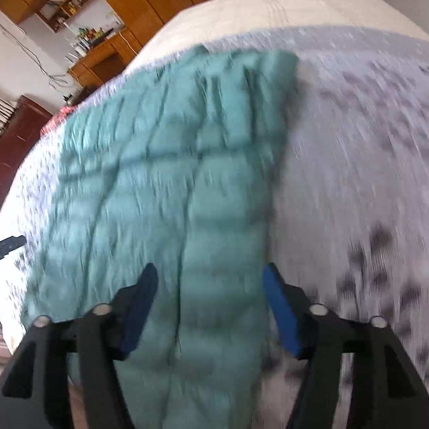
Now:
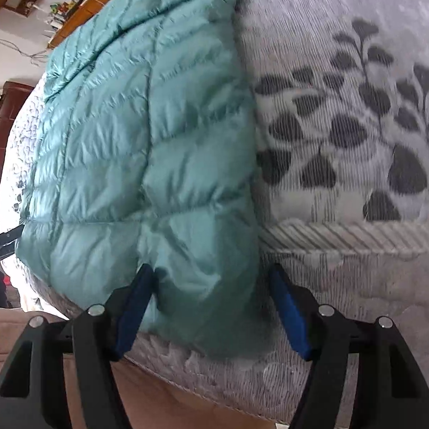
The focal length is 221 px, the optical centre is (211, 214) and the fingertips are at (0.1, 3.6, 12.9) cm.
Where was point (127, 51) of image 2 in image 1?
[156, 198]
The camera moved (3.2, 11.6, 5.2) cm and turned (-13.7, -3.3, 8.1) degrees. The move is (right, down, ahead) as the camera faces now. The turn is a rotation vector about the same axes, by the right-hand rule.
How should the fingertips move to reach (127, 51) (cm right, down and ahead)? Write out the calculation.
Match in image 1: (156, 198)
Lens distortion: too large to triangulate
Depth ≈ 18.6 cm
Right of the camera ≈ -9.4 cm
Down from the camera ≈ -18.5 cm
From the fingertips = (right, down, depth) - fingertips = (-9.4, -18.5, 18.6) - (0.1, 3.6, 12.9) = (-9.5, -22.1, 5.7) cm
Would closing now pinch that exact spot? no
